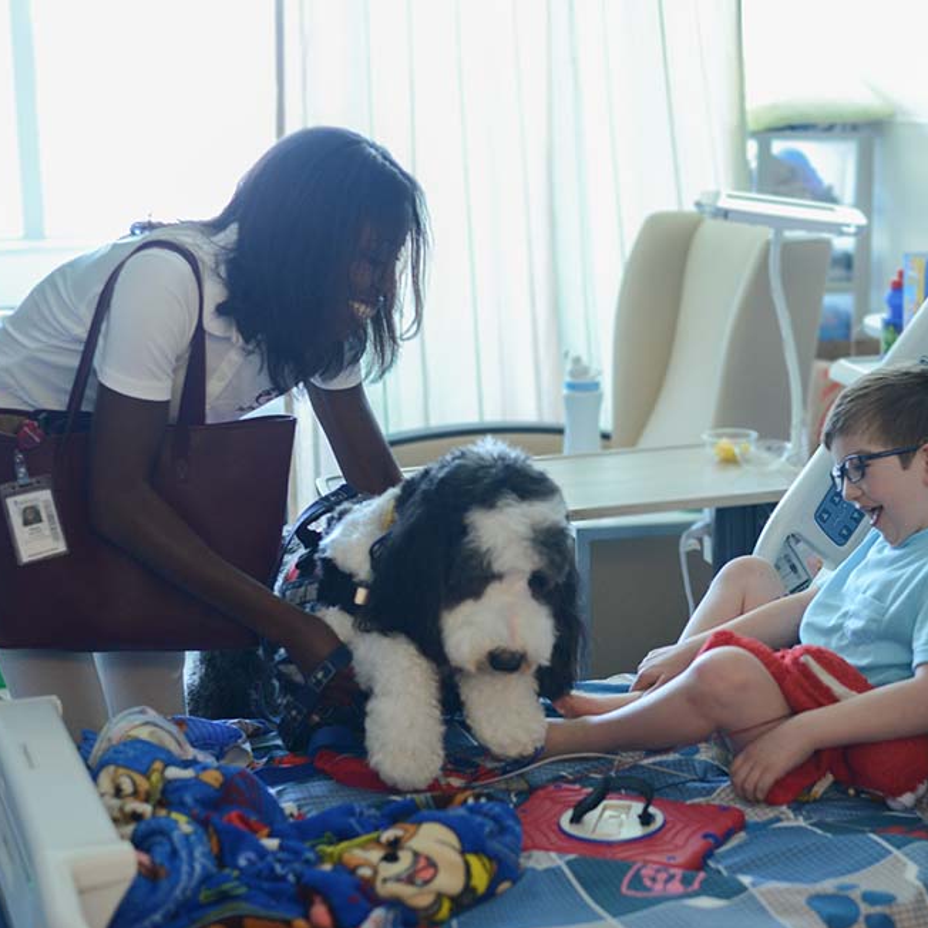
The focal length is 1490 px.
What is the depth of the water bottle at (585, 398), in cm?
310.4
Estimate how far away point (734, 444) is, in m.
2.854
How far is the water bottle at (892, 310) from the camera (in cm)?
343.4
